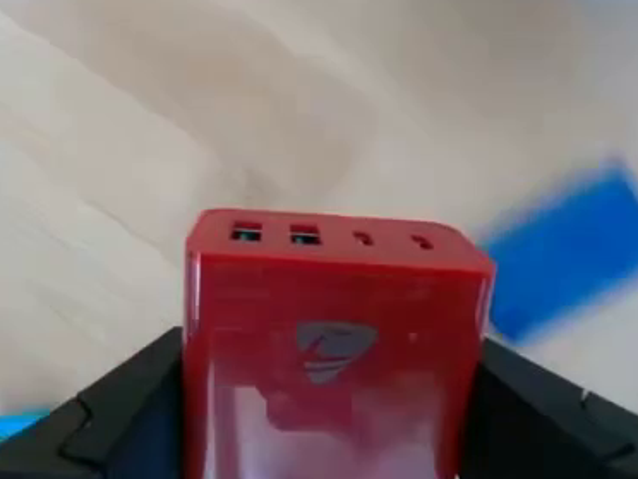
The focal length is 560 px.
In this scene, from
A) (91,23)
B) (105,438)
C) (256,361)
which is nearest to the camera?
(105,438)

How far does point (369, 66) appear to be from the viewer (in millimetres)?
223

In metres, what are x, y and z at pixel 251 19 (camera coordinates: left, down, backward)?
(0.028, -0.090, -0.229)

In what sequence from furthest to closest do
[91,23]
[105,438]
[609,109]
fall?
[91,23] > [609,109] > [105,438]

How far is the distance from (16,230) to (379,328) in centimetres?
20.6

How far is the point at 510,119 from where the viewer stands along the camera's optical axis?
217 millimetres

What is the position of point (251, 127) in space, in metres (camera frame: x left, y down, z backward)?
(0.028, -0.045, -0.226)

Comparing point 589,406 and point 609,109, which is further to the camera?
point 609,109

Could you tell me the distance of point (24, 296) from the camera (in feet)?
0.749

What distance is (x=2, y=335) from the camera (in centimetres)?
22.8

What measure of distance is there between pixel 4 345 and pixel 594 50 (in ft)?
0.865

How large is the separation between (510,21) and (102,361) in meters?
0.210

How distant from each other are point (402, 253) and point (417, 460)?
0.032 meters

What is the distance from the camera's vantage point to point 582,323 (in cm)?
20.9

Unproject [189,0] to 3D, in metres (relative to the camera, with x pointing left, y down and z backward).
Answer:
(0.055, -0.100, -0.232)

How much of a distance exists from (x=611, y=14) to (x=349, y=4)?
0.097 m

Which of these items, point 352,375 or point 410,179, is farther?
point 410,179

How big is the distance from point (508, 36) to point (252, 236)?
173mm

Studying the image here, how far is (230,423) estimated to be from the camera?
0.083m

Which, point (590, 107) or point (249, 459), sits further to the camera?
point (590, 107)

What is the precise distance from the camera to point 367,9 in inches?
8.87

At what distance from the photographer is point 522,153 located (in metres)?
0.216

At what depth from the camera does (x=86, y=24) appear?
235 millimetres
